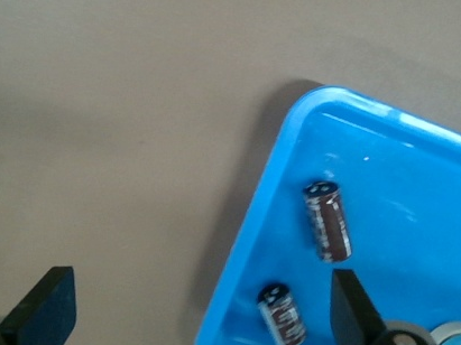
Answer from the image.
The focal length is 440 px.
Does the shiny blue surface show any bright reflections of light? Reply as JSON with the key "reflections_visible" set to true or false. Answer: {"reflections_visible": true}
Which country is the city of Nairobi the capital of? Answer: Nairobi is the capital of Kenya.
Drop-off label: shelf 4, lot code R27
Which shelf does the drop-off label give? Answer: Shelf 4
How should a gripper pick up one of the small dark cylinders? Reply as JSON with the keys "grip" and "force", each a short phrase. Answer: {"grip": "across the curved sides of the body", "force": "gentle, enough to stop it rolling or slipping"}
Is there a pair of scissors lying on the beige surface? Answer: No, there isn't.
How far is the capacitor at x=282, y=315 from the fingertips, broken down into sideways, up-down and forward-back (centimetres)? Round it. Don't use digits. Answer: Five centimetres right; eleven centimetres down; eighteen centimetres forward
